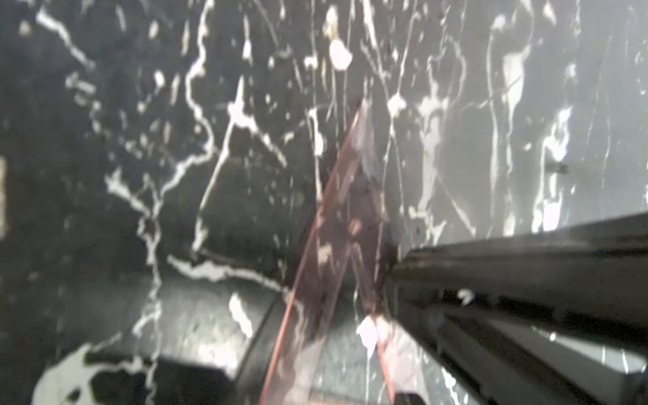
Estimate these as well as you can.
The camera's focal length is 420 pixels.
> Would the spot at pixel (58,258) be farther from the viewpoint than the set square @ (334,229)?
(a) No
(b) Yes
(a)
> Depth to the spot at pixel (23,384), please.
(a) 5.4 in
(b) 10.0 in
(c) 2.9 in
(c)
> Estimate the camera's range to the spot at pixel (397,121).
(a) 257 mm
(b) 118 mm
(b)
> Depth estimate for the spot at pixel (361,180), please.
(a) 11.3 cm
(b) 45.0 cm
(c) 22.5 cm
(a)
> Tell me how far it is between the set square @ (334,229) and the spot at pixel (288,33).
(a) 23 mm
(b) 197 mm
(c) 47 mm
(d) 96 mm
(c)
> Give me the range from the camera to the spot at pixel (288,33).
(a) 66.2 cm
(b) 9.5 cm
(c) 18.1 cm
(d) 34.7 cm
(b)
